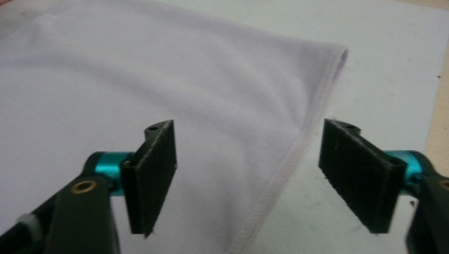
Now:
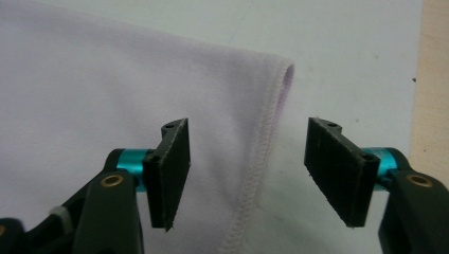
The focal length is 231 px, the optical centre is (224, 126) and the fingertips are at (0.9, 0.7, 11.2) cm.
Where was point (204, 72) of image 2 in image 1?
[281, 55]
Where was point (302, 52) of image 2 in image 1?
[354, 47]
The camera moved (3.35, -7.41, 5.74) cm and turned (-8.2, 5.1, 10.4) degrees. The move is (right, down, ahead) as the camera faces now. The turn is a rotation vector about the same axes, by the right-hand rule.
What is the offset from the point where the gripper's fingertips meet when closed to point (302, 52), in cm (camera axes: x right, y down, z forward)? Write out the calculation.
In image 1: (354, 47)
Lens distortion: small
Without the rotation = (354, 47) rotated by (8.2, -5.1, -10.4) degrees = (316, -9)
Parallax in y = -9 − 52 = -61 px
Pixels from centre = -9 − 126 = -135 px
Depth = (focal length × move down − pixels from centre × move ahead) ÷ parallax = (231 × (-7.41) − (-135) × 5.74) ÷ (-61) = (-1711.71 − (-774.9)) ÷ (-61) = -936.81 ÷ (-61) = 15.4 cm
Right of the camera = (x − centre x) × depth ÷ focal length = (302 − 224) × 15.4 ÷ 231 = 5.2 cm
Down from the camera = (y − centre y) × depth ÷ focal length = (52 − 126) × 15.4 ÷ 231 = -4.9 cm
Offset = (right, down, depth) − fingertips = (5.2, -4.9, 15.4) − (0.9, 0.7, 11.2) = (4.3, -5.6, 4.2) cm
Would closing now pinch that exact spot? no
